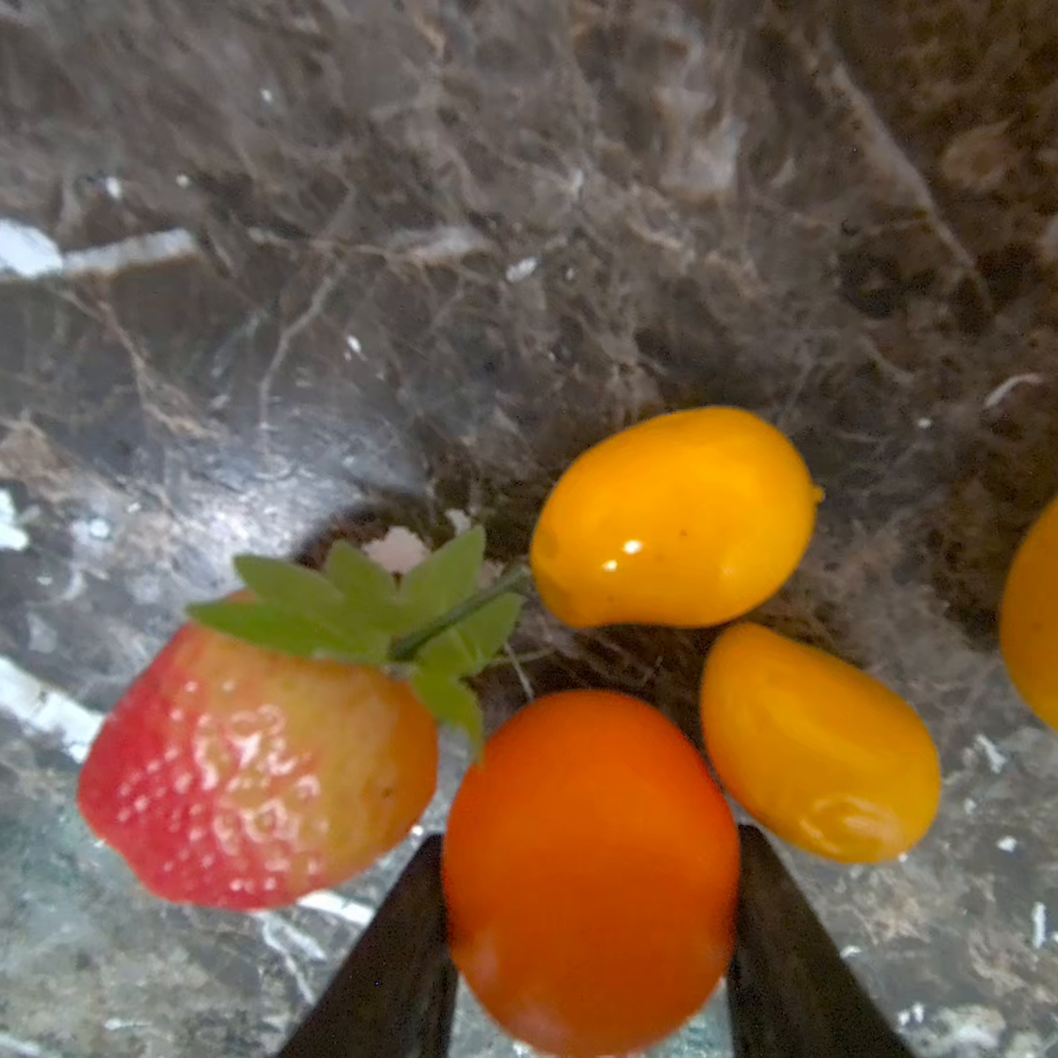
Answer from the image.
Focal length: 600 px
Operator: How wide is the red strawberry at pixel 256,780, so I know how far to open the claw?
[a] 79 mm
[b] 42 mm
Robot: b
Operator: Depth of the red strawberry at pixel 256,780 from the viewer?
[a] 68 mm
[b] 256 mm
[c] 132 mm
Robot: a
